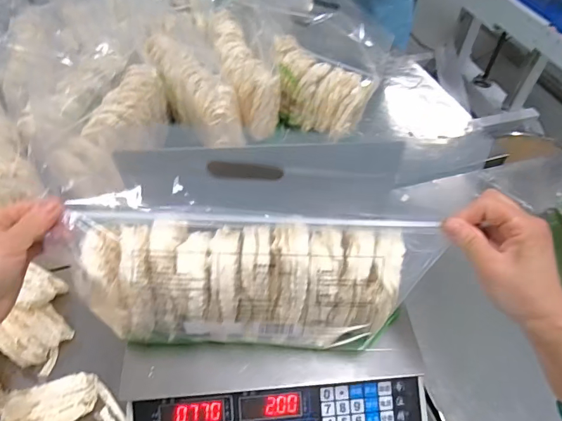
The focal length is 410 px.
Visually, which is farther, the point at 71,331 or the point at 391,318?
the point at 71,331

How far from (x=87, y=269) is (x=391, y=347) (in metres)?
0.333

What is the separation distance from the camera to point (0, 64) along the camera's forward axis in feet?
2.485

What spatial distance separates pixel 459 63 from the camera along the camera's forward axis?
218.0 cm

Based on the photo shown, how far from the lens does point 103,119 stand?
68.8cm

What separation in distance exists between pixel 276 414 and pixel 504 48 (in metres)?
2.155

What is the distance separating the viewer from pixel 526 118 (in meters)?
1.918

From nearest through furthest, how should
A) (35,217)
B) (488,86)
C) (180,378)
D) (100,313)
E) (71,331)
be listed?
(35,217)
(100,313)
(180,378)
(71,331)
(488,86)

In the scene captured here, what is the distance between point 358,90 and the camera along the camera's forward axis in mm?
750

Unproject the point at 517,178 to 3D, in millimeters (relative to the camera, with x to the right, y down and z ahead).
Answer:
(489, -65, 840)

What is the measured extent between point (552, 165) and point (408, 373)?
2.177 ft

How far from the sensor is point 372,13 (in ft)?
4.250

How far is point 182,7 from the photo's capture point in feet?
3.135

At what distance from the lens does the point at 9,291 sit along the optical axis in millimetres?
334

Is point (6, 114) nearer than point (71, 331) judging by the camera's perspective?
No

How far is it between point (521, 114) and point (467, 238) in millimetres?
1918

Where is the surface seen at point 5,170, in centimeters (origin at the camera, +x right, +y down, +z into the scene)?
(-40.6, -5.8, 60.9)

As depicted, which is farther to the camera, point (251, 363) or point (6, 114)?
point (6, 114)

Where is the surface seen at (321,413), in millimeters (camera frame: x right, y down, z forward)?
(46, 234, 457)

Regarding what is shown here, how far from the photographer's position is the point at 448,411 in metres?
0.537

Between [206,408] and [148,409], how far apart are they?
64mm

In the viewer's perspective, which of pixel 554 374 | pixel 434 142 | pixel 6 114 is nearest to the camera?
pixel 554 374

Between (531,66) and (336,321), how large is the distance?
189.1cm
